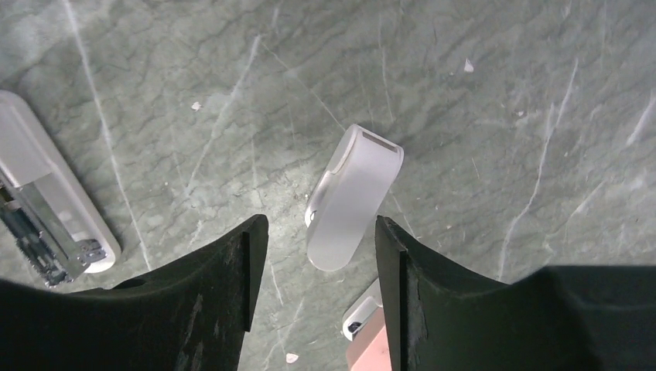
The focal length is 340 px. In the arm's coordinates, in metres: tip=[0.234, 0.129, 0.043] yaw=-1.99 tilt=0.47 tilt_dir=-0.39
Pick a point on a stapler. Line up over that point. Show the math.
Stapler: pixel (363, 168)
Spot straight below the gripper: (321, 222)
Error right in the picture ~ 0.018 m
Error up in the picture ~ 0.024 m
Picture right, in the arm's axes = (cos(yaw), sin(yaw)) = (cos(-1.99), sin(-1.99)) = (-0.407, -0.913)
Picture up, in the arm's axes = (-sin(yaw), cos(yaw)) = (0.913, -0.407)
Move = error right * picture right + error up * picture up = 0.018 * (-0.407, -0.913) + 0.024 * (0.913, -0.407) = (0.015, -0.026) m
Target = tip + move = (0.234, 0.129) + (0.015, -0.026) = (0.249, 0.103) m
Length of the move = sqrt(0.015**2 + (-0.026)**2) = 0.030 m
Lined up before moving (within 0.02 m)? 0.030 >= 0.02, so no
